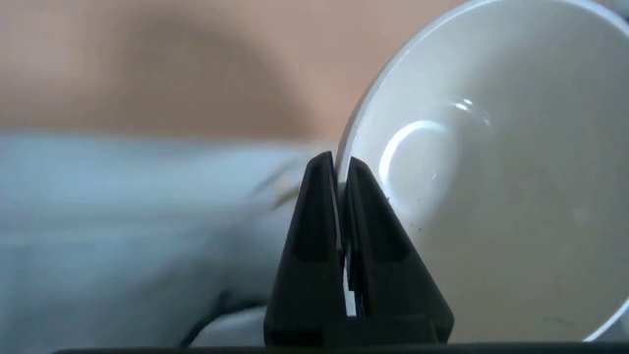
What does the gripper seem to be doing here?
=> It seems to be gripping a pale, glossy dish by its rim.
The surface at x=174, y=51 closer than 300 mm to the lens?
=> yes
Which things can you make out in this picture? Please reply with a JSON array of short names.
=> ["black gripper fingers", "pale glossy bowl", "blurry tan surface", "blurry grey-blue area"]
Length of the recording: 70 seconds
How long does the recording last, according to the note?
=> The recording lasts 70 seconds.
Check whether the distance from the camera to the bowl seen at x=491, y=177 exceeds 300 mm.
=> no
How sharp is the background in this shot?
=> Very blurry
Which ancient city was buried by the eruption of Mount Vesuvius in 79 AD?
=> Pompeii was buried by the eruption of Mount Vesuvius in 79 AD.
